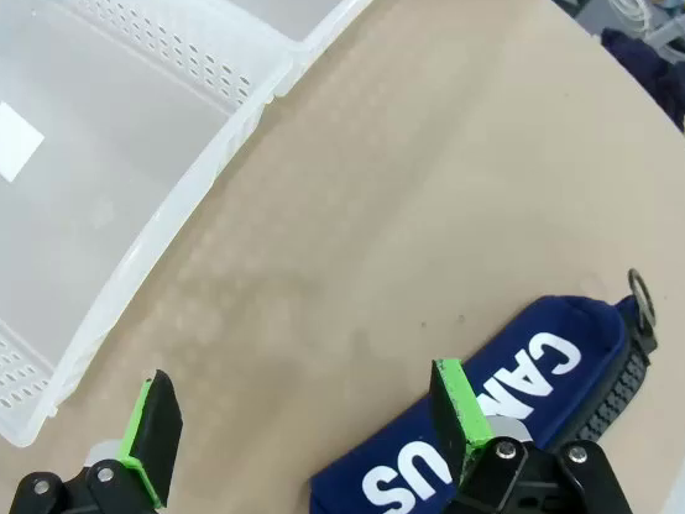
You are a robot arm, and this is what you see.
1. Taking depth into account, what's the distance between the spot at pixel (84, 57) and the spot at pixel (317, 121) (mm)? No need to be exact. Just the number.
169
2. If I'm looking through this camera, how far away is the spot at pixel (317, 121) (mm)? No need to be exact. Just the number.
282
3. What depth does the camera see the spot at pixel (505, 62) at (mm)? No need to be exact. Just the number.
291
